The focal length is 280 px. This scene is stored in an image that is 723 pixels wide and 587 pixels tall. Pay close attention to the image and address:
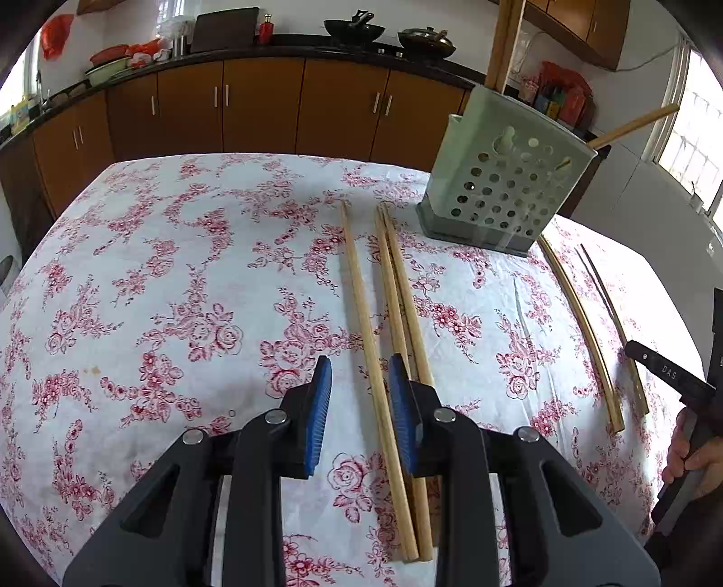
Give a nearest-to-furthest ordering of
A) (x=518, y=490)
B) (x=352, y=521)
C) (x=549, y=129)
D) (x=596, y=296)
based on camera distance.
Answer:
(x=518, y=490), (x=352, y=521), (x=549, y=129), (x=596, y=296)

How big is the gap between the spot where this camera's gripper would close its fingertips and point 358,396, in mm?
23

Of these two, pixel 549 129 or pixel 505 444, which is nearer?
pixel 505 444

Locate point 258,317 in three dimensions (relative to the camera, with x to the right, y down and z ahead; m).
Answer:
(-0.062, 0.014, 0.160)

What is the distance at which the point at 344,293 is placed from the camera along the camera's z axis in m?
0.18

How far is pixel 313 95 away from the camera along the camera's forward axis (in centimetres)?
102.2

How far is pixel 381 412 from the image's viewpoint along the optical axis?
0.446 feet

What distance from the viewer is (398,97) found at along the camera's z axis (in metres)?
1.05

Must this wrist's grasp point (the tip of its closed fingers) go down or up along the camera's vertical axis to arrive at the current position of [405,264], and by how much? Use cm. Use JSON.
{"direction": "up", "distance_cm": 5.8}

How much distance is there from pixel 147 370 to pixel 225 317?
0.198 feet

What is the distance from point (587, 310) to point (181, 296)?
0.38 metres

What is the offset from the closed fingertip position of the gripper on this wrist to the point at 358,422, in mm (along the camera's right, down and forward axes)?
(-1, 31, 1)

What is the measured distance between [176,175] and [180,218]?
0.10 m

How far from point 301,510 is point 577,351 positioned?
0.25 meters

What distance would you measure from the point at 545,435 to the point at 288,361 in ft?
0.56

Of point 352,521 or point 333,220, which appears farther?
point 333,220

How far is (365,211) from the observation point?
253 millimetres

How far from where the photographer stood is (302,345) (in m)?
0.15

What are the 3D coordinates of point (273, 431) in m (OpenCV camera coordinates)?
(-0.026, 0.040, 0.072)

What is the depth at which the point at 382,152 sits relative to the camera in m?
1.29

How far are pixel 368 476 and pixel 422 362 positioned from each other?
0.07 metres

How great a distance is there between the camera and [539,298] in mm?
224

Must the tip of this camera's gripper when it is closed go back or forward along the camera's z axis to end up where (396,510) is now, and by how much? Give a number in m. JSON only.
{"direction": "back", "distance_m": 0.029}

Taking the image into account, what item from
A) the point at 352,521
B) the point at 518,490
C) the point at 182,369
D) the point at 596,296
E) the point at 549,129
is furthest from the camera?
the point at 596,296

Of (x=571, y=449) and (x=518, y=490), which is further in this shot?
(x=571, y=449)

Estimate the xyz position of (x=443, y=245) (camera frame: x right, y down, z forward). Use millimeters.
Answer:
(75, -44, 244)

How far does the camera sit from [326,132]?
1.18 m
